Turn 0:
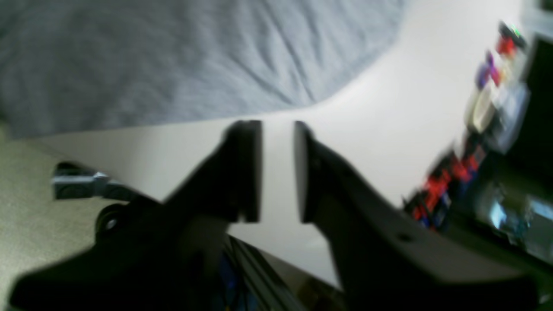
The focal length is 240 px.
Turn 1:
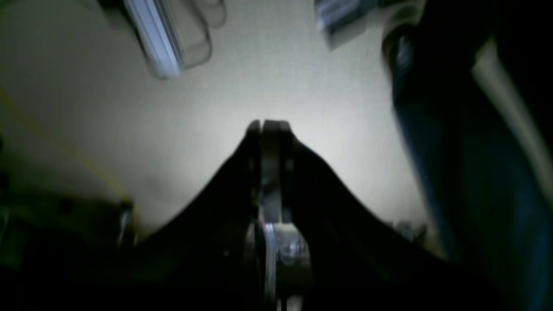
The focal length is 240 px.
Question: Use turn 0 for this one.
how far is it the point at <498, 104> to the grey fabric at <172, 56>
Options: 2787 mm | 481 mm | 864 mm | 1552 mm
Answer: 864 mm

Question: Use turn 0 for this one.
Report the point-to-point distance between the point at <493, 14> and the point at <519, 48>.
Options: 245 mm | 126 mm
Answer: 245 mm

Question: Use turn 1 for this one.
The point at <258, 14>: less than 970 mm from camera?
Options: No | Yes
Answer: Yes

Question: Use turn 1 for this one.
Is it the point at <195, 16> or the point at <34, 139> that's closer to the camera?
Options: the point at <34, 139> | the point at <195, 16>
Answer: the point at <195, 16>

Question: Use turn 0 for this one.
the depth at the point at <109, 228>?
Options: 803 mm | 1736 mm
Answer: 803 mm

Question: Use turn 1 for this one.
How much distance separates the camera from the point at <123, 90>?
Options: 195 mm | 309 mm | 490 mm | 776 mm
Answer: 776 mm

